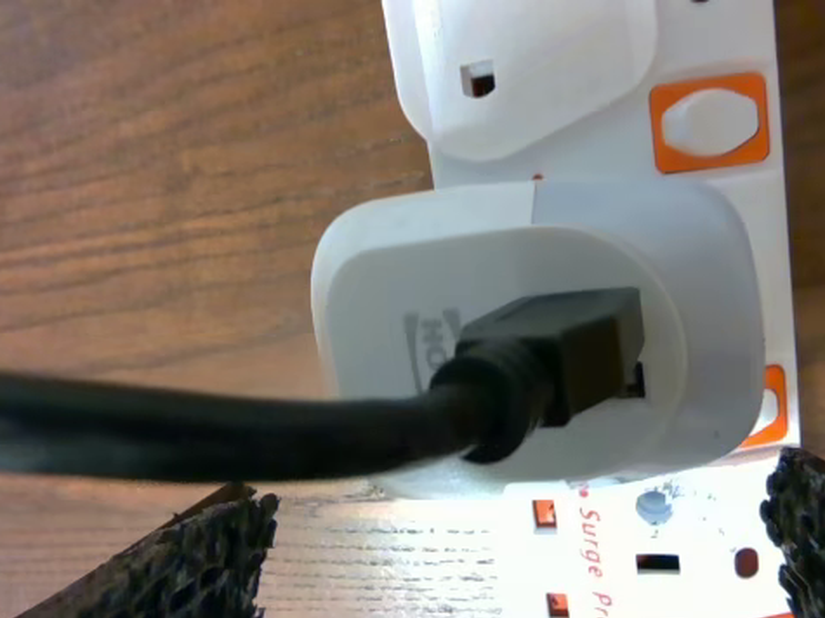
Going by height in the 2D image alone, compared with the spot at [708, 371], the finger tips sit lower.
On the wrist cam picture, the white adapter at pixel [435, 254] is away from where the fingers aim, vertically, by 5 centimetres up.
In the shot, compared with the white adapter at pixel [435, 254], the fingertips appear lower.
